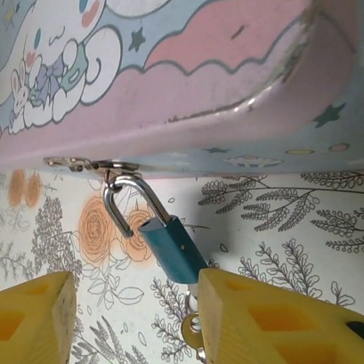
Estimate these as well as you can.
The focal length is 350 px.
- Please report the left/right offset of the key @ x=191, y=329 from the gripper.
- 2.3 centimeters to the right
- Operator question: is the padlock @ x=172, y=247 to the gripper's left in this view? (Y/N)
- N
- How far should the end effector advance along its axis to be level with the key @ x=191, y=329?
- 2.8 centimeters
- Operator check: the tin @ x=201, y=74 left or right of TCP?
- Right
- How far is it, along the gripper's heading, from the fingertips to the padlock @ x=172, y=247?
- 3.0 centimeters
